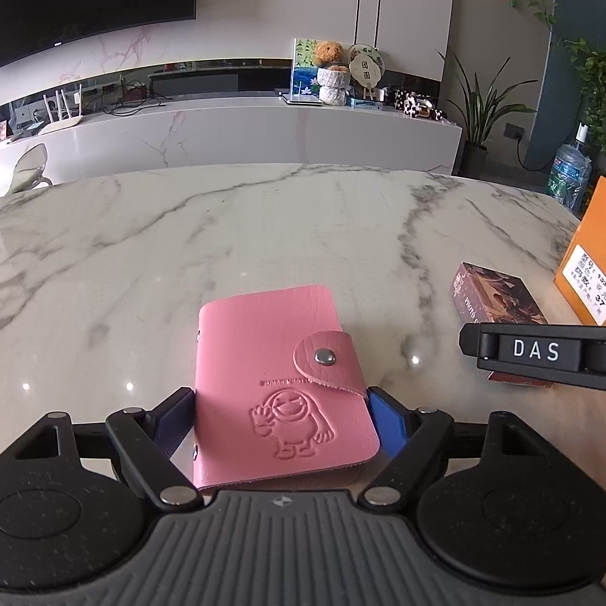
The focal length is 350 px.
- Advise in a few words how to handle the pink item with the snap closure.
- Grip its sides gently, keeping the flap closed.
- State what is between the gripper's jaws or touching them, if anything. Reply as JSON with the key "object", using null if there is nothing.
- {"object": "pink snap-fastened case"}
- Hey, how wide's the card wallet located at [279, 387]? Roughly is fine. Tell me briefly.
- Maybe 7 cm.
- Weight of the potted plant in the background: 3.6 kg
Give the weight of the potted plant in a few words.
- 3.6 kg
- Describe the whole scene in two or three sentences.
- A black gripper reaches over a glossy white marble-patterned table, with a pink snap-fastened case between its jaws. To the right are a small dark patterned box and an orange item with a white label. In the background there is a low white cabinet with decorations on it, a dark screen above it, a potted plant and a clear plastic bottle.
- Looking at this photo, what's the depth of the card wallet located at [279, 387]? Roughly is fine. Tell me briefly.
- Close to 13 cm.
